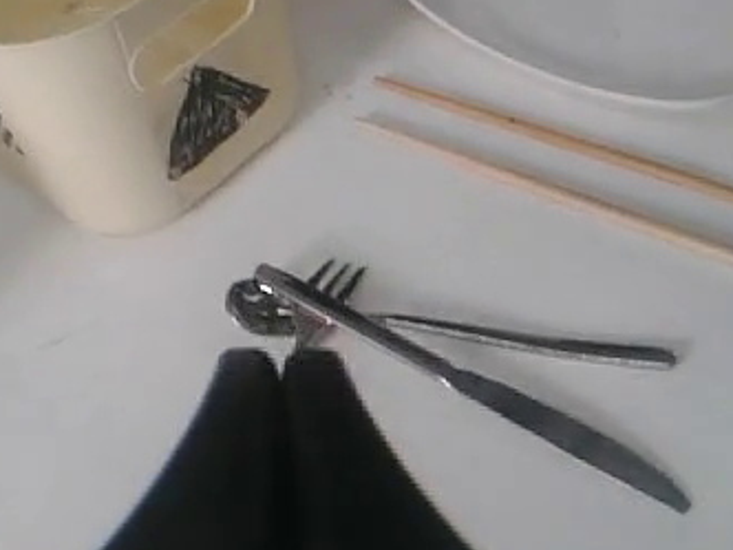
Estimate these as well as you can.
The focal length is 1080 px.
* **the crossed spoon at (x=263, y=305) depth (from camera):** 51.2 centimetres
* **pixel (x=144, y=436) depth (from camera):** 48.8 centimetres
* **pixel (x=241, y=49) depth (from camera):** 53.8 centimetres
